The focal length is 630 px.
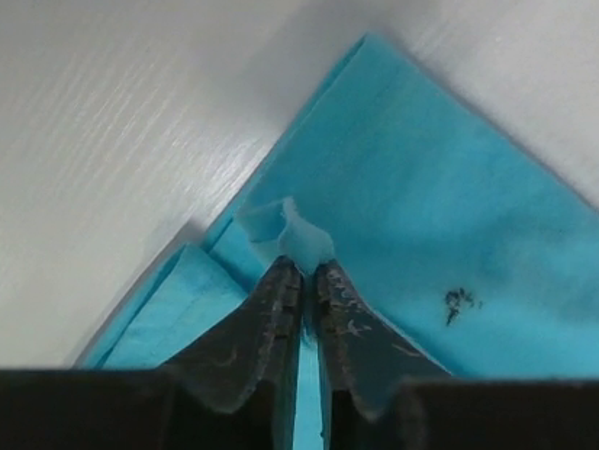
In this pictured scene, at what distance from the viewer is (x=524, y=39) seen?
18.2cm

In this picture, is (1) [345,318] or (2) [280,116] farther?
(2) [280,116]

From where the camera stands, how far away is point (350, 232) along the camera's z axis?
0.20 metres

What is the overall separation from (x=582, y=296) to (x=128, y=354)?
6.36 inches

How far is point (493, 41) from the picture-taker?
0.18m

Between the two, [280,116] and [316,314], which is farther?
[280,116]

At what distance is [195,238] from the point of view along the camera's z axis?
0.697 feet

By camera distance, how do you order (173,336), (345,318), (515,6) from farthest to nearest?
1. (173,336)
2. (515,6)
3. (345,318)

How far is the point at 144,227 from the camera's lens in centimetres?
21.1

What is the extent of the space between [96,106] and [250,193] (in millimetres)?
54

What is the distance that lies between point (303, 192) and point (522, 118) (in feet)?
0.24

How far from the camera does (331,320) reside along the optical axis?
0.10 m

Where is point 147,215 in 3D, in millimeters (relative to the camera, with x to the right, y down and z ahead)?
(-50, -3, 209)

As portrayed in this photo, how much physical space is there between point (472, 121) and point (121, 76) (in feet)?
0.35

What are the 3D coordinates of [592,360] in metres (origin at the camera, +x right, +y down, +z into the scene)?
(0.108, 0.050, 0.228)

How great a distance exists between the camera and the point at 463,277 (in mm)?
211

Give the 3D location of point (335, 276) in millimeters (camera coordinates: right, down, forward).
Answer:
(8, 10, 129)

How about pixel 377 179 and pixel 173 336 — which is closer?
pixel 377 179

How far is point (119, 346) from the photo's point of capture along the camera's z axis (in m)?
0.23

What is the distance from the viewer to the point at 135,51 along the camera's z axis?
18.4cm

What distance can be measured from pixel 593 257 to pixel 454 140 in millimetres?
66

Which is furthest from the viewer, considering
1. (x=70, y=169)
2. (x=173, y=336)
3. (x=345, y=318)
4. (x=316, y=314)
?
(x=173, y=336)

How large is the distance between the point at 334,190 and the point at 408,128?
0.099ft
